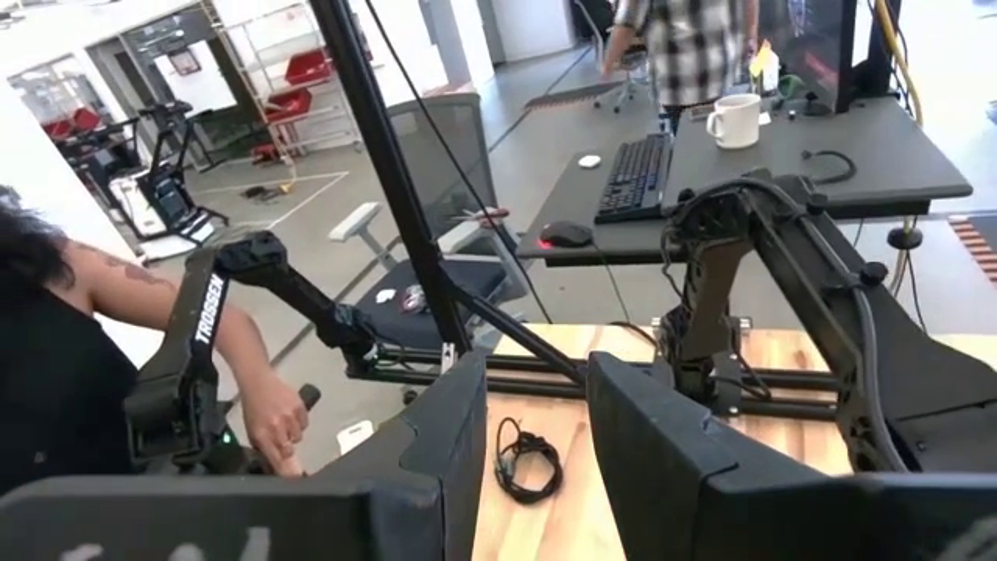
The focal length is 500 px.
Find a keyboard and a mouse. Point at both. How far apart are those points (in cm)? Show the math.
Keyboard: at (631, 194), depth ≈ 115.4 cm
Mouse: at (566, 234), depth ≈ 110.4 cm
Difference across the image ≈ 18.6 cm
Depth difference = 115.4 − 110.4 = 5.0 cm
Straight-line distance = √(difference across the image² + depth difference²) = √(18.6² + 5.0²) = 19.3 cm
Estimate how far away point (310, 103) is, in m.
5.653
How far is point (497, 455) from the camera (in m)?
0.735
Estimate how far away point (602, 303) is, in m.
2.312
